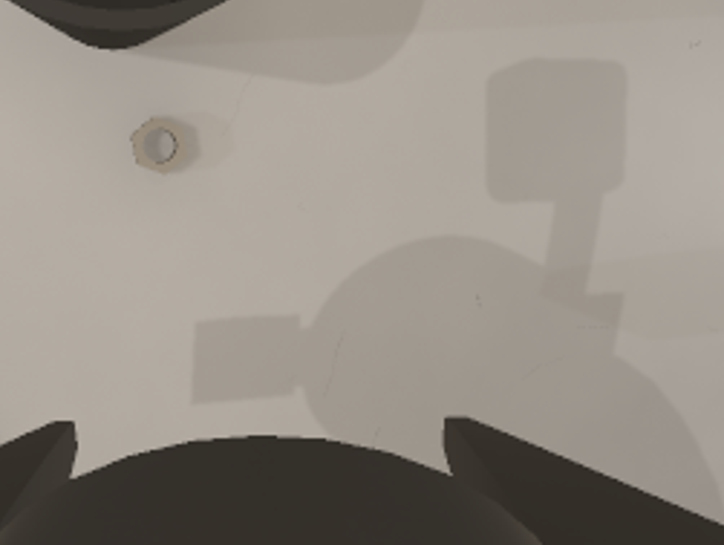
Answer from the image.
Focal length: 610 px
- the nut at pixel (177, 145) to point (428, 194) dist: 9.5 centimeters
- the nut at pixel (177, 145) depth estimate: 18.3 centimeters
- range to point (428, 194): 23.2 centimeters
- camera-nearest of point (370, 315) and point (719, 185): Point (370, 315)
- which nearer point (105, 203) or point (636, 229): Point (105, 203)
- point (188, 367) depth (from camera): 20.9 centimeters
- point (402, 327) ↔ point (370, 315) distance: 1.4 centimeters
